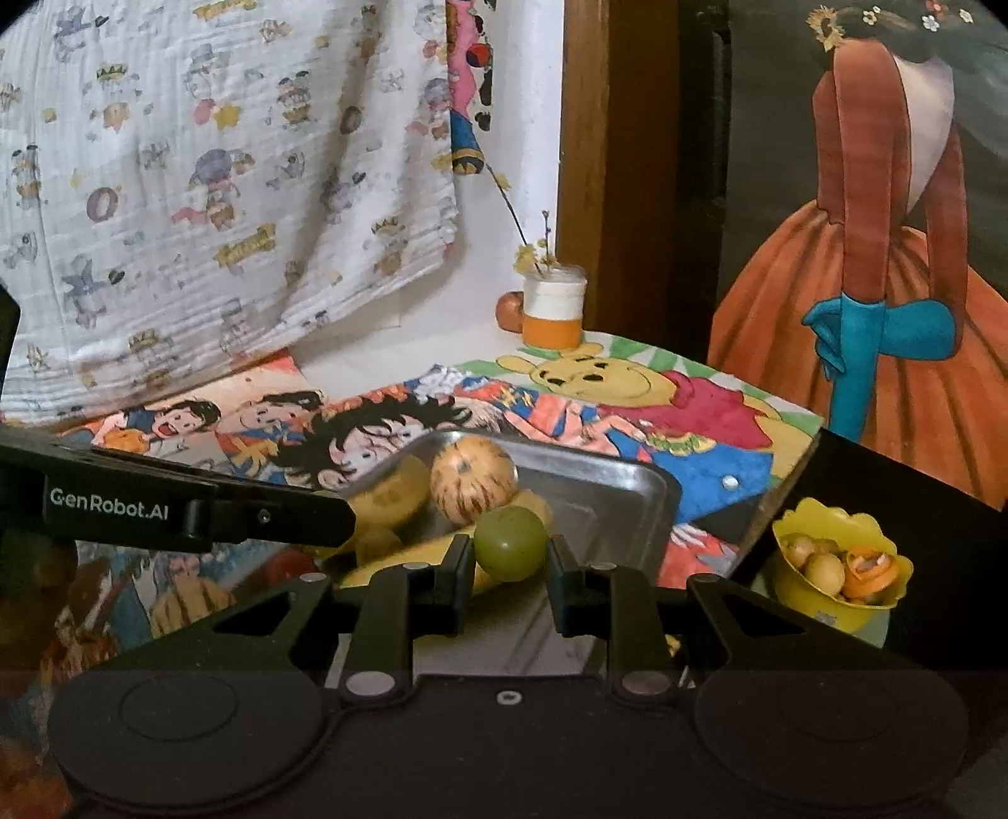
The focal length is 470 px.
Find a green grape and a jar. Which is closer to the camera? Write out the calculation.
Green grape: at (509, 538), depth ≈ 14.0 cm
Jar: at (554, 300), depth ≈ 56.6 cm
Depths: 14.0 < 56.6
Closer to the camera: green grape
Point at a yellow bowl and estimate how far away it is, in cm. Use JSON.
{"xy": [810, 518], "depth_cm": 56.3}
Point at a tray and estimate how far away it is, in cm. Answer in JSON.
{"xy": [614, 510], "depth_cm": 29.6}
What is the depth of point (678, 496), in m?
0.284
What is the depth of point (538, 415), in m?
0.405
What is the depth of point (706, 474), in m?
0.308
